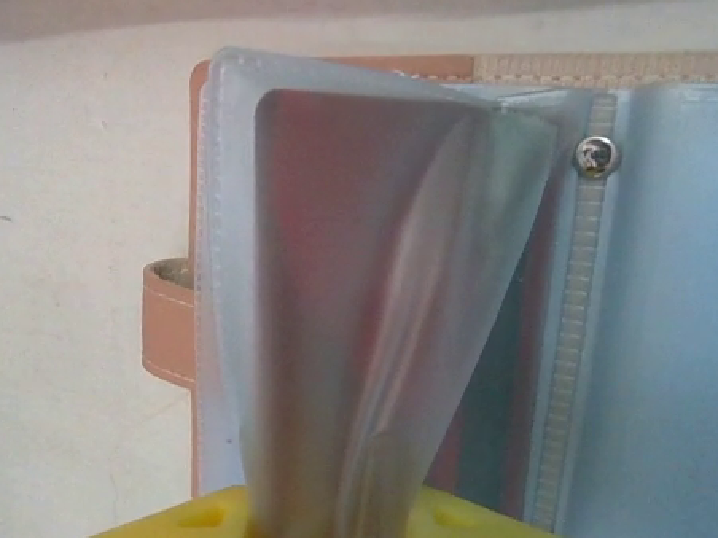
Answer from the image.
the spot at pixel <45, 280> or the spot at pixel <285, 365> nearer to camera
spot at pixel <285, 365>

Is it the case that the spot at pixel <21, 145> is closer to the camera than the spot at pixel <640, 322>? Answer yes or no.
No.

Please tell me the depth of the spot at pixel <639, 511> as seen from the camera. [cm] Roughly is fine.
11

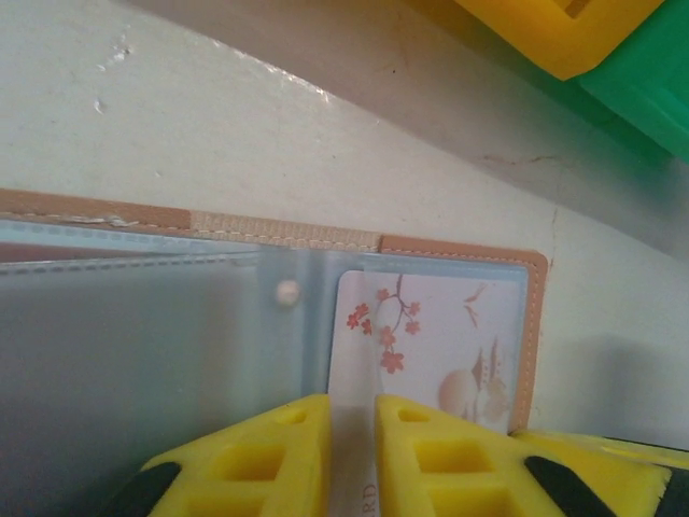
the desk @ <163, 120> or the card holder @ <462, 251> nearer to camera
desk

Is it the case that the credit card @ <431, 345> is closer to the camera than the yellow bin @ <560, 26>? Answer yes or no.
No.

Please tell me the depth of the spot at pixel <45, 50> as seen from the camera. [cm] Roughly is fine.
7

